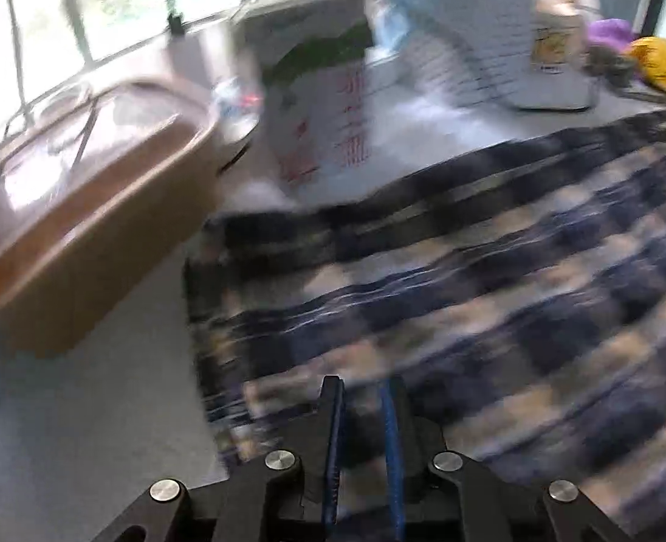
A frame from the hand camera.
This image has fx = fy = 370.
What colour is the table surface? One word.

White

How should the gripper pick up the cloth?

Pinch a fold or edge of the fabric gently and lift slowly so it doesn't drag other items.

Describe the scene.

A two-fingered gripper is held over a plaid cloth spread on a pale table. A brown container with a clear lid sits to the left, and a carton and other items stand towards the back. Bright light comes in through a window at the upper left.

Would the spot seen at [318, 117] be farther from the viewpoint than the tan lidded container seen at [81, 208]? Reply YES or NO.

YES.

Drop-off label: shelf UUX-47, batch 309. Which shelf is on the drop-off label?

Shelf UUX-47

